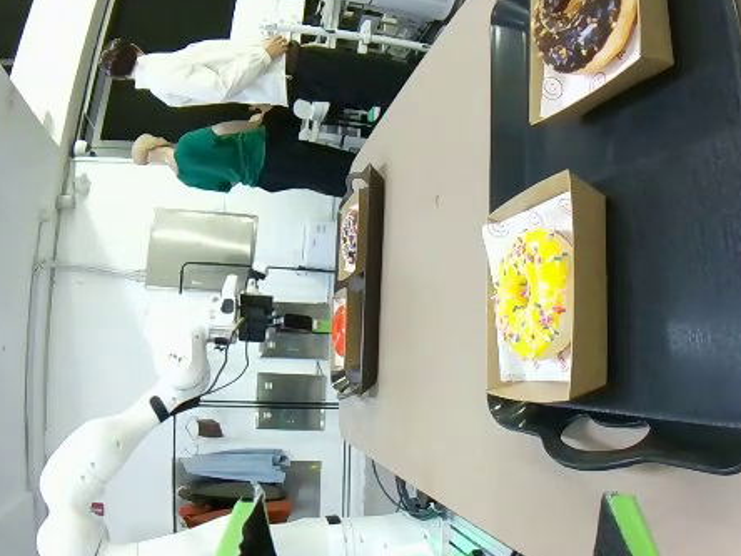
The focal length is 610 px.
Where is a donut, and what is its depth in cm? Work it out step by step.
Location: (531, 294)
Opposite edges: (533, 229), (533, 359)
Span in pixels = 359 - 229 = 130 px
Physical span: about 8.8 cm
Depth = focal length * physical span / span in pixels = 610 * 8.8 / 130 = 41.3 cm
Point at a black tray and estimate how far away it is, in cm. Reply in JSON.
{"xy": [673, 154], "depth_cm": 31.6}
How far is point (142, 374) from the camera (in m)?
4.11
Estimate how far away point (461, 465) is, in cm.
60.2
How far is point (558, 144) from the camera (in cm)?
44.0
